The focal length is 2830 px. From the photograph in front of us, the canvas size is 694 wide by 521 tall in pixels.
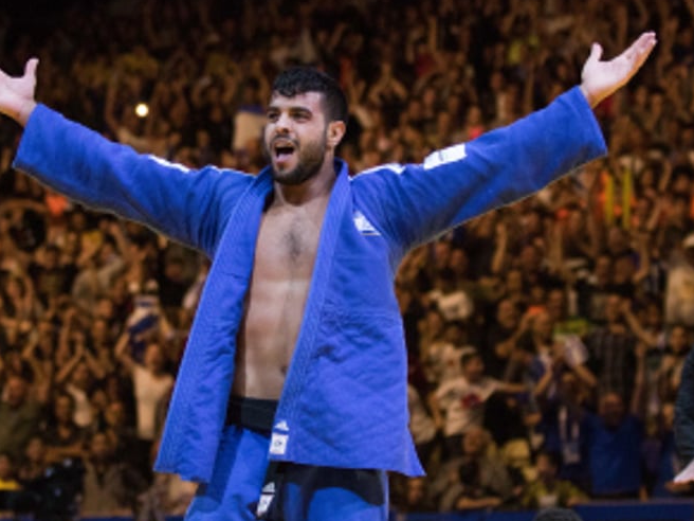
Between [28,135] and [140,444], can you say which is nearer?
[28,135]

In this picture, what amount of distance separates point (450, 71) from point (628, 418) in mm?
7029

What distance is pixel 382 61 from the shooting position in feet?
83.6

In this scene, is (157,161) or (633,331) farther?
(633,331)

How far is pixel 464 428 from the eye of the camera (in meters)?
18.3

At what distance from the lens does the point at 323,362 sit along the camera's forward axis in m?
7.18

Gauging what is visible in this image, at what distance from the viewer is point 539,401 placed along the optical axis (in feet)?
60.4

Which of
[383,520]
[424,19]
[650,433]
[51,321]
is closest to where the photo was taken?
[383,520]

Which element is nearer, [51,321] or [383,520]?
[383,520]

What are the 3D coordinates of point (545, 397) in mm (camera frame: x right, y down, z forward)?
(1285, 888, 18377)

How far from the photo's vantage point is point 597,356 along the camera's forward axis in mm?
18551

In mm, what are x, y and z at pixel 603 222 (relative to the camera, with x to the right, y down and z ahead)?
(1860, -272, 20565)

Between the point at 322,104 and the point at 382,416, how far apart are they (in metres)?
0.93

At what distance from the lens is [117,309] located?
21611 millimetres

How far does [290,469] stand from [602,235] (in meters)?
13.1

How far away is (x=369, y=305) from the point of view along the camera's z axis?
7322 millimetres

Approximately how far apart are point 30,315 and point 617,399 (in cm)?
628

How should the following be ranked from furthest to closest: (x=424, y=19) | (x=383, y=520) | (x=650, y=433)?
(x=424, y=19)
(x=650, y=433)
(x=383, y=520)

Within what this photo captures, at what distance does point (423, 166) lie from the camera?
7611 millimetres

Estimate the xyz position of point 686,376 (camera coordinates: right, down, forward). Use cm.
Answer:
(148, 51, 1239)

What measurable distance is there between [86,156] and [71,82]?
20.3m

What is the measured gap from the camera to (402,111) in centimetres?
2394

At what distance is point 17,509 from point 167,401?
4.79 ft
